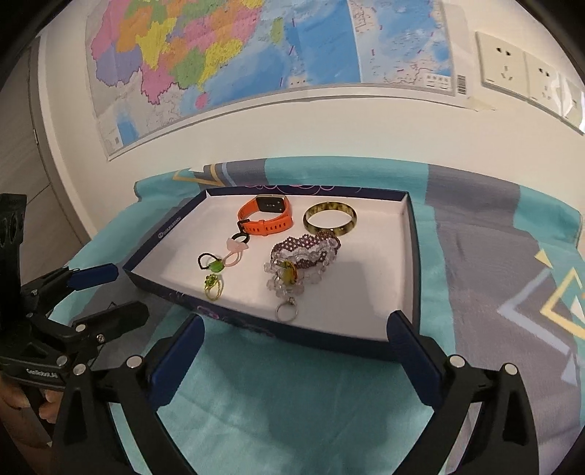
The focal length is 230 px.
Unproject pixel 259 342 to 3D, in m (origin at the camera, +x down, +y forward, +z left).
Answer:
(0.067, 0.157, 0.026)

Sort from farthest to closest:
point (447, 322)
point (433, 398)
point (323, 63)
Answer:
point (323, 63), point (447, 322), point (433, 398)

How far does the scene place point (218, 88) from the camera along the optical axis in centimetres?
29.0

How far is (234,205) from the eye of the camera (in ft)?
1.05

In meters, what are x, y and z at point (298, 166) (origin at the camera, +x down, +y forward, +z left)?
(-0.133, 0.327, -0.007)

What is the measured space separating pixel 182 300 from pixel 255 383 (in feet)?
0.31

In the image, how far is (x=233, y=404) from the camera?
12.2 centimetres

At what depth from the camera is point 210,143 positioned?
1.217 ft

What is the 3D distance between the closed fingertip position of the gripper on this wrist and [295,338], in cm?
2.7

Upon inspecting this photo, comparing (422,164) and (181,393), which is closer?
(181,393)

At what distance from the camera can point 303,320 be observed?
166 millimetres

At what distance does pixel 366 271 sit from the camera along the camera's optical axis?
19.1cm

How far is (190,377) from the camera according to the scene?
0.457ft

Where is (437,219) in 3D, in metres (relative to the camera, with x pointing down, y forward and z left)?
(-0.040, 0.224, -0.170)

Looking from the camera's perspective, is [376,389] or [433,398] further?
[376,389]

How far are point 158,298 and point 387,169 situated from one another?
13.07 inches

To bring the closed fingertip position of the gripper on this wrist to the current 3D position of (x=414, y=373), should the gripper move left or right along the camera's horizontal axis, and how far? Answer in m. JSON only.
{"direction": "right", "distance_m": 0.049}

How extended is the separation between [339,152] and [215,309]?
27.4 cm

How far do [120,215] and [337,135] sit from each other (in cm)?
52.3

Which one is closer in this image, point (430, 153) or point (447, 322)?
point (447, 322)

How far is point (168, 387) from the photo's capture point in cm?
6.4

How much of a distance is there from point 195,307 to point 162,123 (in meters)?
0.43

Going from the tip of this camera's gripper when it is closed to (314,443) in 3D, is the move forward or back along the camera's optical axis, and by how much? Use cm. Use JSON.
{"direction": "back", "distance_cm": 3.2}

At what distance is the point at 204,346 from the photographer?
160mm

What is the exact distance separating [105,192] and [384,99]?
977 mm

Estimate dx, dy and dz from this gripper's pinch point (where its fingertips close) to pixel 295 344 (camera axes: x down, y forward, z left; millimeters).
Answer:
(30, 23, 0)

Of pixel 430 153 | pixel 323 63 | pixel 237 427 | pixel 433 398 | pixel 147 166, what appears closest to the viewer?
pixel 433 398
